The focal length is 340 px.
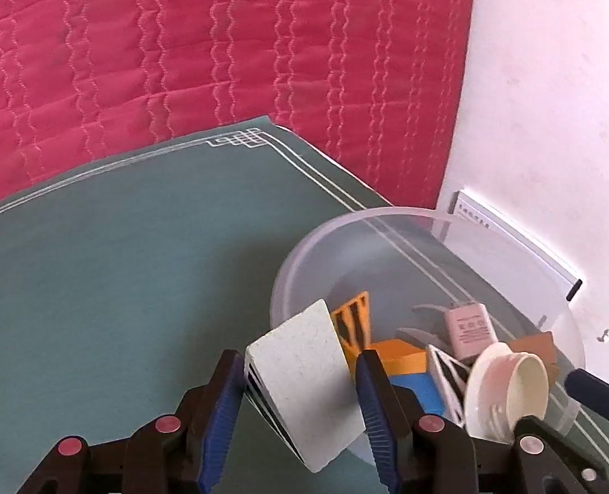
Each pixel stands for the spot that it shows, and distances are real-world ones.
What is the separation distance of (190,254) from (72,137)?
11.62 inches

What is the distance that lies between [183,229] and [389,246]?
0.187 metres

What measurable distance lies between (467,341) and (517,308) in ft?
0.342

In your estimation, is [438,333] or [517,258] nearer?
[438,333]

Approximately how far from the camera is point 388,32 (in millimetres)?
535

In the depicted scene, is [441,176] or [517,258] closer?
[517,258]

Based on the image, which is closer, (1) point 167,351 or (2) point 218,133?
(1) point 167,351

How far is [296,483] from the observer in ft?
0.486

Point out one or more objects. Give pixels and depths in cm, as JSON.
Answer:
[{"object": "tilted white block", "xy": [301, 390], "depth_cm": 10.0}, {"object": "green mat", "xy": [78, 296], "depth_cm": 23.6}]

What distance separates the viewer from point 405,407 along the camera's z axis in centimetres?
8.3

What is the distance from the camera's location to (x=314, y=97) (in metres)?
0.550

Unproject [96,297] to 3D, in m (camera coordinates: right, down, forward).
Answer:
(-0.167, 0.038, 0.237)

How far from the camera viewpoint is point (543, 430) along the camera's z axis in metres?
0.109

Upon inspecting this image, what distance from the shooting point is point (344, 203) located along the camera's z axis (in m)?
0.351

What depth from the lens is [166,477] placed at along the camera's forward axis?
5.5 cm

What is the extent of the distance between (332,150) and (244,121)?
0.184m

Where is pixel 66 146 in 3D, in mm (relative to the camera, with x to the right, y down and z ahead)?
(-330, -146, 382)

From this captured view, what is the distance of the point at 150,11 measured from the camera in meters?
0.343
